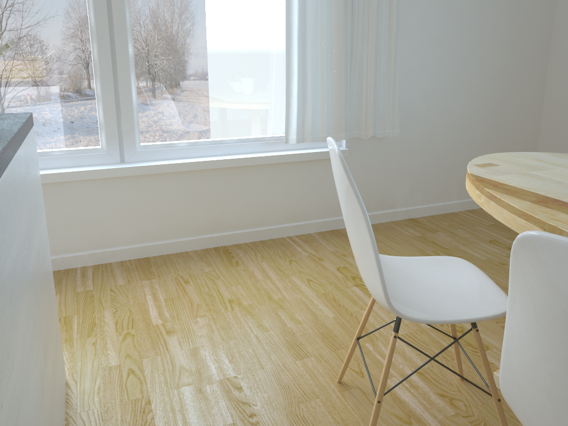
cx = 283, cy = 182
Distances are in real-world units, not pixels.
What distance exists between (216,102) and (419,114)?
138 centimetres

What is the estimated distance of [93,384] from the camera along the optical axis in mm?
1724

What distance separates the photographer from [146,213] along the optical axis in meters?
2.77

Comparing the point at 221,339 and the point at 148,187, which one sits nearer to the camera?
the point at 221,339

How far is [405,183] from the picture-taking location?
3.41 metres

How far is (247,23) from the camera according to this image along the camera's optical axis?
283 cm

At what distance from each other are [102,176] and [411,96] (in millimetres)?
2000

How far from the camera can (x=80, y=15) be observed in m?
2.50

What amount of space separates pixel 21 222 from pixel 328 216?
233 centimetres

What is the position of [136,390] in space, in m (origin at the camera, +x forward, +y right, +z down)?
(1.70, -0.51, 0.72)

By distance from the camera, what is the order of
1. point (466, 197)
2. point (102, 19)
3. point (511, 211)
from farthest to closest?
1. point (466, 197)
2. point (102, 19)
3. point (511, 211)

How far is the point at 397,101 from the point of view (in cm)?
314

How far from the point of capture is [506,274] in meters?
2.59

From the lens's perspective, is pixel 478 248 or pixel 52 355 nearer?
pixel 52 355

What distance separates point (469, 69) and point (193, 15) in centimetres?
191

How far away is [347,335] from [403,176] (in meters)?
1.62

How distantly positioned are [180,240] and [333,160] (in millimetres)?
1771

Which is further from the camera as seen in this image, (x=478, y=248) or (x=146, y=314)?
(x=478, y=248)

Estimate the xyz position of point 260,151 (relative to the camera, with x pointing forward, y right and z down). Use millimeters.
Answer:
(3009, -141, -186)

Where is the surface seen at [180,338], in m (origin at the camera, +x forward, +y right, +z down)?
(2.00, -0.42, 0.64)

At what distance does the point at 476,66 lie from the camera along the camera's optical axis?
3.41 m

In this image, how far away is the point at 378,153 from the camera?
326 centimetres

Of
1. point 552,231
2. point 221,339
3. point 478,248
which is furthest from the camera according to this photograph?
point 478,248
